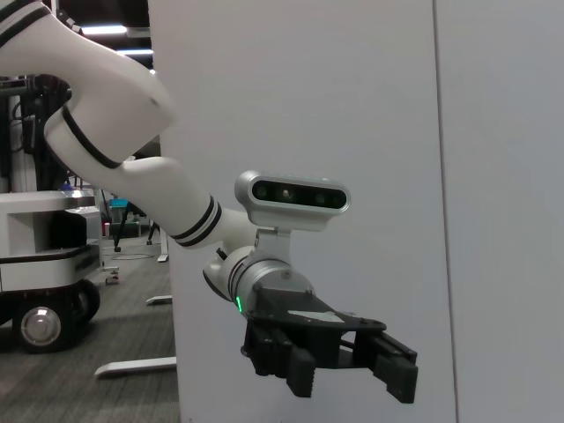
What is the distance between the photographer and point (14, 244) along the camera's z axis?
225.6 cm

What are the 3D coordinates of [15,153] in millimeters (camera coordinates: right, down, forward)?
(-1224, -265, 2420)

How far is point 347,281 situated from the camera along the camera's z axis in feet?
2.776

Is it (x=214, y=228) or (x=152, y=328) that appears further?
(x=152, y=328)

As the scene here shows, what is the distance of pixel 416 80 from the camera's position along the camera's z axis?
32.42 inches

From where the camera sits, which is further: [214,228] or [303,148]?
[303,148]

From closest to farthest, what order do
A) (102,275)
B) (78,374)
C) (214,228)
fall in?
1. (214,228)
2. (78,374)
3. (102,275)

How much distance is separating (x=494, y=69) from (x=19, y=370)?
2096 millimetres

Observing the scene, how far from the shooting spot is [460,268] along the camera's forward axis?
2.780 ft

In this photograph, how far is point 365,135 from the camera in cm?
82.9

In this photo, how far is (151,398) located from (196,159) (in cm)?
125.0

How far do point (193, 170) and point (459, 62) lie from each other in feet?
1.445

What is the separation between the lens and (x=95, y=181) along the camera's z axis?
1.646 ft

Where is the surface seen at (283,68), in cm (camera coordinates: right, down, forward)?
(-0.7, -22.1, 81.8)

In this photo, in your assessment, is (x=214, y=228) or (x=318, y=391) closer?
(x=214, y=228)

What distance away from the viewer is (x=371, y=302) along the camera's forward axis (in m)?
0.850

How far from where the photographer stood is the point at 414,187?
2.745 feet

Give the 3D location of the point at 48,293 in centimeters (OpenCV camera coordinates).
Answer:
(-104.0, 34.8, 233.5)

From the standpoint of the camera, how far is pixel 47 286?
228.9 cm

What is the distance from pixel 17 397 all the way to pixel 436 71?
1795 millimetres

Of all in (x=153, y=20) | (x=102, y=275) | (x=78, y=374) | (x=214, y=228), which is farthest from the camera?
(x=102, y=275)

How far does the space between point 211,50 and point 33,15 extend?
0.412m

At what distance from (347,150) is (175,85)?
28.1 centimetres
